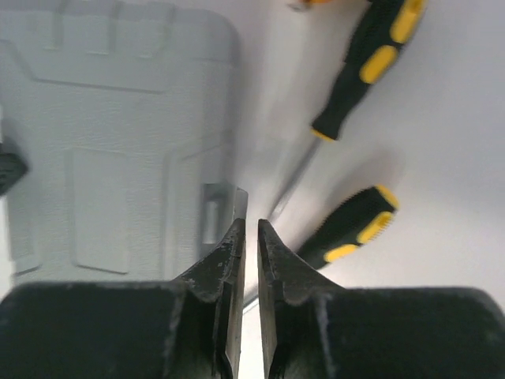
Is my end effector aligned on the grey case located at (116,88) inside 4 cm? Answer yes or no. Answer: No.
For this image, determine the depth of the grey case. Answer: It's roughly 14 cm from the lens.
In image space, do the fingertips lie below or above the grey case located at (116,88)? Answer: In the shot, the fingertips are below the grey case located at (116,88).
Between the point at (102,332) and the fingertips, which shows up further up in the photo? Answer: In the photo, the fingertips appear further up.
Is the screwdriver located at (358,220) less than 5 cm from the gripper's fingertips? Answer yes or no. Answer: No.
